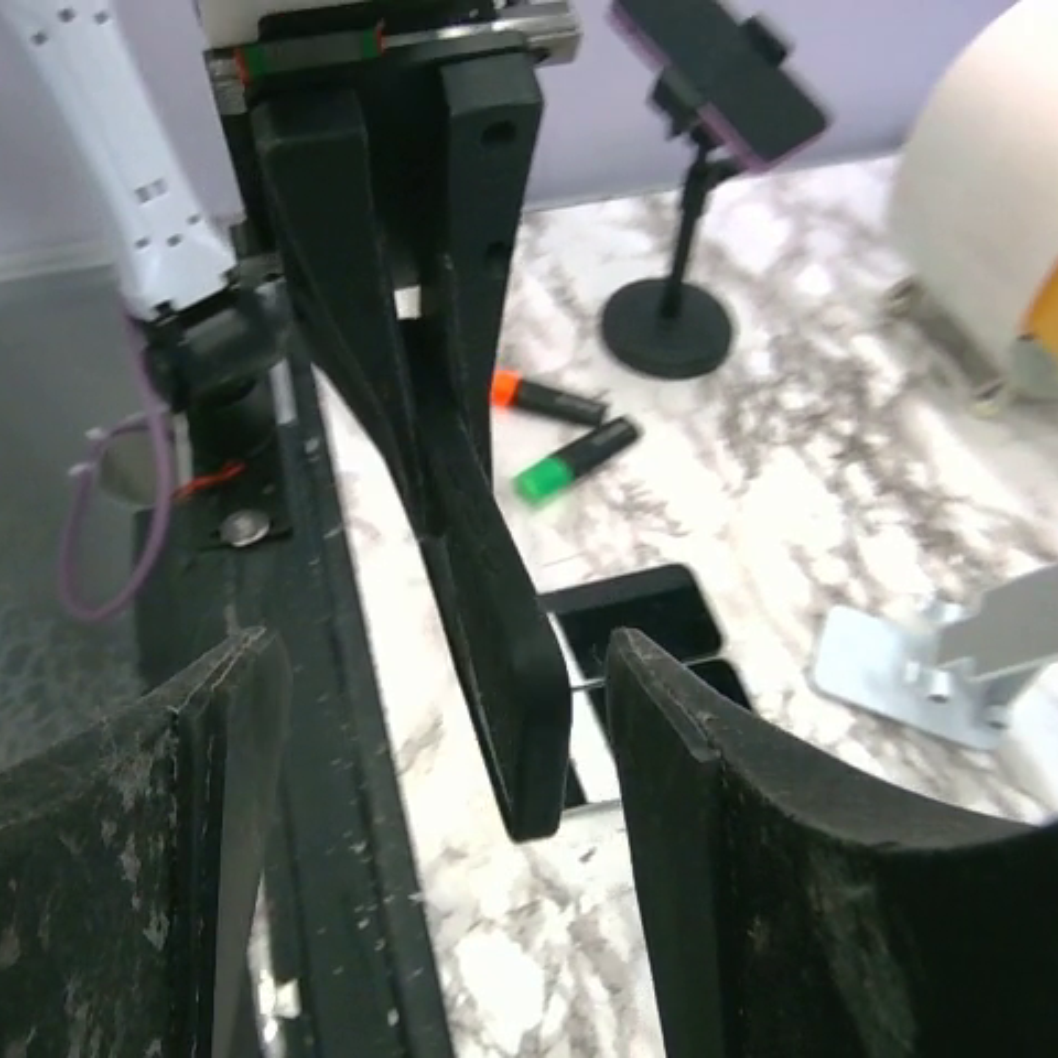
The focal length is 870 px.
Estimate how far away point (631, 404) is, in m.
0.677
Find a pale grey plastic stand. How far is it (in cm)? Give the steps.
Pixel: (946, 677)
Opposite edges: (946, 602), (976, 747)
Size in pixels = sqrt((976 - 946)**2 + (747 - 602)**2) = 148 px
Actual size ~ 8.7 cm
Distance = focal length * actual size / size in pixels = 870 * 8.7 / 148 = 51.1 cm
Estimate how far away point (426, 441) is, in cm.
22.4
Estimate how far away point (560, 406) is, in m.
0.660
